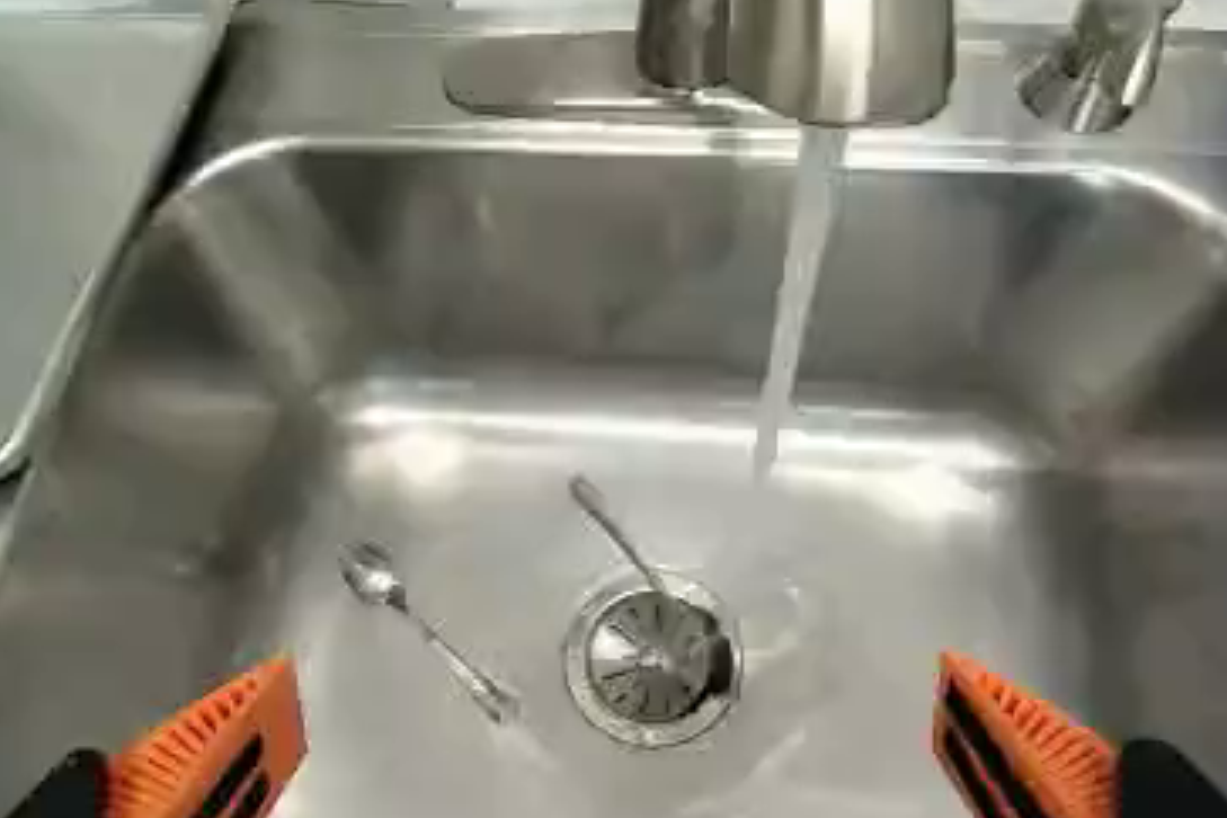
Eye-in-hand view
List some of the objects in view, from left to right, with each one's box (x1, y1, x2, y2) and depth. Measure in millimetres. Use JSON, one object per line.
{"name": "silver spoon", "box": [341, 541, 521, 723], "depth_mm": 529}
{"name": "silver spoon", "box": [568, 473, 737, 713], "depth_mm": 511}

